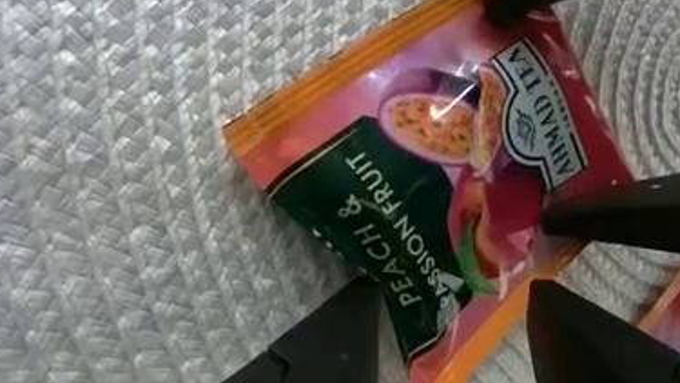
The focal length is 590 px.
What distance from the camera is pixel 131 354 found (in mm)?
98

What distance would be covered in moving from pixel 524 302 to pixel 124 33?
0.284 feet

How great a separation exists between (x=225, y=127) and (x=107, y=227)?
0.078ft

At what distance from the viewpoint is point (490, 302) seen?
0.111 metres

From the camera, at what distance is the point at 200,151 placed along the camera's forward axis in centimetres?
9.9

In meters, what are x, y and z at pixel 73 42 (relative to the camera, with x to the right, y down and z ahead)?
(-0.038, -0.022, 0.091)

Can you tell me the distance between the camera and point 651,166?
0.141 meters

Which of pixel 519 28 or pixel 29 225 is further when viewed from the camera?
pixel 519 28

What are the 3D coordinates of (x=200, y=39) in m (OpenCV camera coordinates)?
(-0.022, -0.024, 0.098)

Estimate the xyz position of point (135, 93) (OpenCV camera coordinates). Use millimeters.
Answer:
(-31, -15, 95)

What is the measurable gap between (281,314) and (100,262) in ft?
0.101

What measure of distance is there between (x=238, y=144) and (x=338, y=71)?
21mm

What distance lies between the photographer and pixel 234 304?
104 mm

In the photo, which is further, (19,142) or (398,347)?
(398,347)

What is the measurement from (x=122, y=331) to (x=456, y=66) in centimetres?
7.2

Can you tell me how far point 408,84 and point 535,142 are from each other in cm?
2.9

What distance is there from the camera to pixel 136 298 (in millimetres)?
98

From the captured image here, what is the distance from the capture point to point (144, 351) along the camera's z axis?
0.099 metres

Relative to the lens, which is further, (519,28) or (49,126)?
(519,28)

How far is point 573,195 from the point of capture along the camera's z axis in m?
0.116

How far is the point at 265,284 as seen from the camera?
0.105 m
